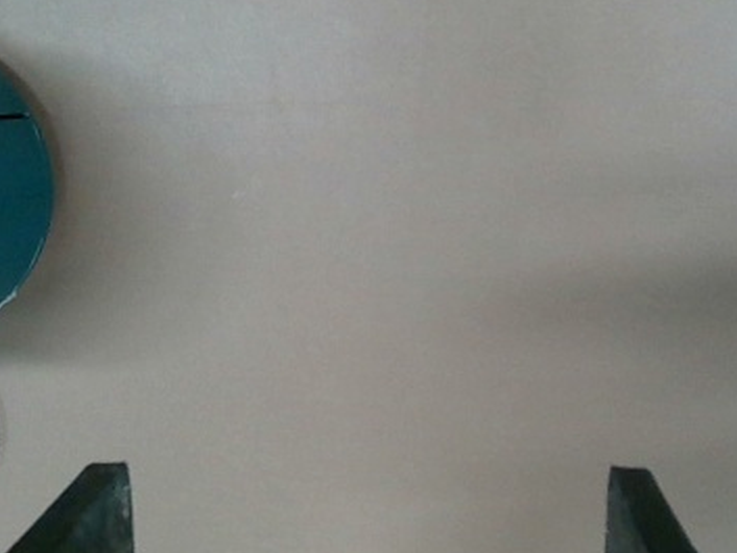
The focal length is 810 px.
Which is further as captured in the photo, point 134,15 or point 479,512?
point 479,512

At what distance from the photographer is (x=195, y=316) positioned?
0.639 m

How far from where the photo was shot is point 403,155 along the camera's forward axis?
0.602m

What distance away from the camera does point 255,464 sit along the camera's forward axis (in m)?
0.660

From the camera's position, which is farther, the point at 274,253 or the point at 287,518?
the point at 287,518

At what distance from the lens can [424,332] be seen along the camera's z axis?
628 mm

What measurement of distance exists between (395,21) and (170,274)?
0.845ft

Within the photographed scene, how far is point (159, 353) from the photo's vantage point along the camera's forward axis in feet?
2.124

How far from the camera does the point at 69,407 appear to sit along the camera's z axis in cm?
66.2

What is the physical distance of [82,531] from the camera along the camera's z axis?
13.8 centimetres

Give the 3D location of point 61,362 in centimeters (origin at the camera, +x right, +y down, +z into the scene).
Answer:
(-23.9, 6.6, 65.5)

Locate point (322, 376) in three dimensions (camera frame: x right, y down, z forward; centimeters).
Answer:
(-3.5, 7.7, 64.1)

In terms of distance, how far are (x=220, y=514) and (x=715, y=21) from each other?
0.539 metres

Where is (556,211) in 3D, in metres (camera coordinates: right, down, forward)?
(0.142, -0.049, 0.602)

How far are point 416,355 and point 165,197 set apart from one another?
227 millimetres

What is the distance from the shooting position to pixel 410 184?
60.6 cm

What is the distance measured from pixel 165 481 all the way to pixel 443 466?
0.726ft

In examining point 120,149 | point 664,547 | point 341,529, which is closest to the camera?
point 664,547

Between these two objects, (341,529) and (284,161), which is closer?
(284,161)

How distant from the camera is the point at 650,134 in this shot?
0.585m

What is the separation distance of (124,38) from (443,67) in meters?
0.238

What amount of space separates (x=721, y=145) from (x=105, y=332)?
0.492 metres

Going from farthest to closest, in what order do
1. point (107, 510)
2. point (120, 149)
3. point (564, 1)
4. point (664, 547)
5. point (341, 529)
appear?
point (341, 529) > point (120, 149) > point (564, 1) > point (107, 510) > point (664, 547)
